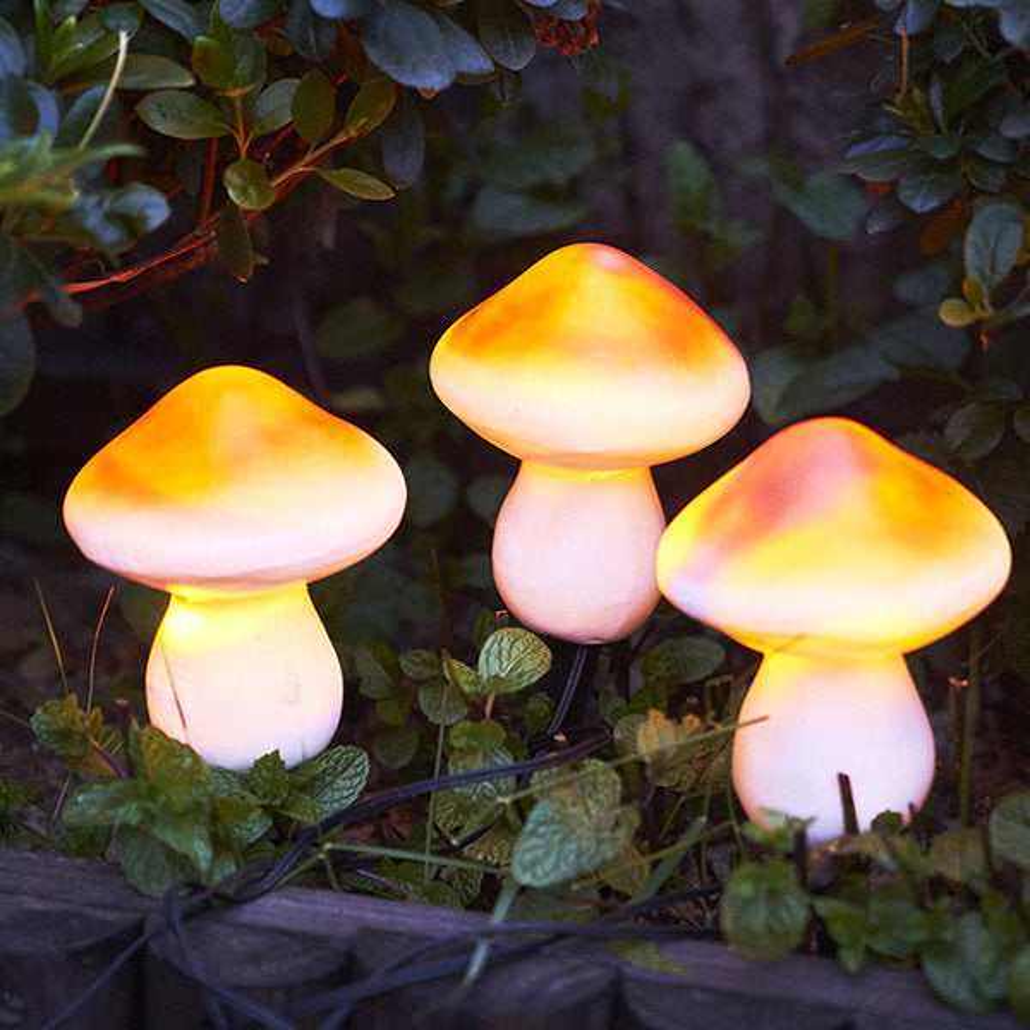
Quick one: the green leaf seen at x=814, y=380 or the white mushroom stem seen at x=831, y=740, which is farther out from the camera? the green leaf
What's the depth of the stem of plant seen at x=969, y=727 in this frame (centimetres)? 55.9 centimeters
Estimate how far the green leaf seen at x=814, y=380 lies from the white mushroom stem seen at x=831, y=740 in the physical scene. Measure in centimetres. 26.4 centimeters
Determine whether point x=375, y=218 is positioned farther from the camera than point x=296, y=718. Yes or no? yes
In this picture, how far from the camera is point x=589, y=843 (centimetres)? 51.5 centimeters
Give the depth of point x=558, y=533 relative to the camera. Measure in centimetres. 58.4 centimeters
